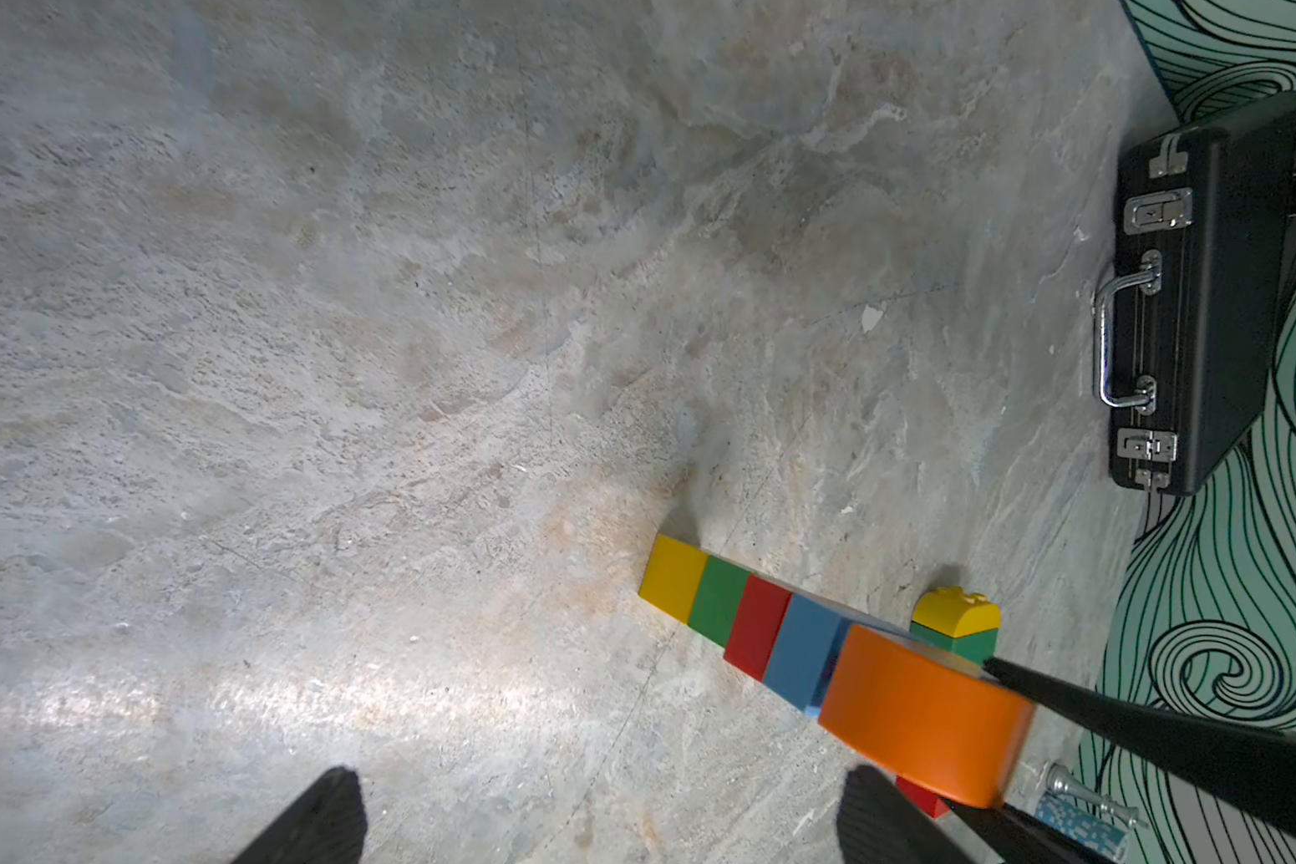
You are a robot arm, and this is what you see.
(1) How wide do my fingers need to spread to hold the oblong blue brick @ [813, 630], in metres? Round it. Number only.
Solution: 0.02
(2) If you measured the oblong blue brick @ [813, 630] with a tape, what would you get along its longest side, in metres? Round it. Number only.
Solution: 0.03
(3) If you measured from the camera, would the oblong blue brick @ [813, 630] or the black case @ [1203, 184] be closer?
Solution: oblong blue brick
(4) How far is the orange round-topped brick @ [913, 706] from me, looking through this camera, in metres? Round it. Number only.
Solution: 0.16
